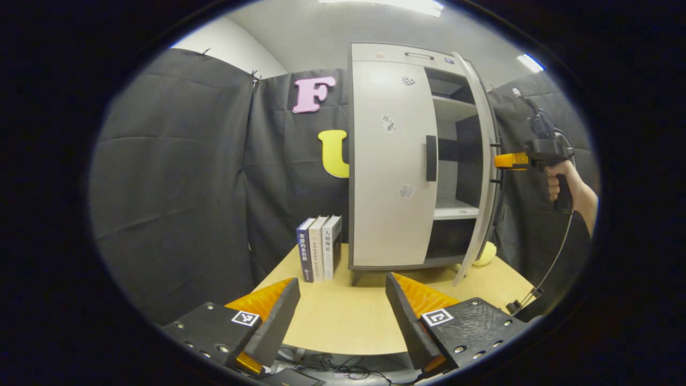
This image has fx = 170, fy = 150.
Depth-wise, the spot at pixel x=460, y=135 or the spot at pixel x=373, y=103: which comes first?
the spot at pixel x=373, y=103

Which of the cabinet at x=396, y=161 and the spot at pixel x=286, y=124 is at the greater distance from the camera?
the spot at pixel x=286, y=124

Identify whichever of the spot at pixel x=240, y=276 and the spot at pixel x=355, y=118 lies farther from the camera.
the spot at pixel x=240, y=276

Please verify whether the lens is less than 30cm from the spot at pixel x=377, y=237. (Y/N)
N

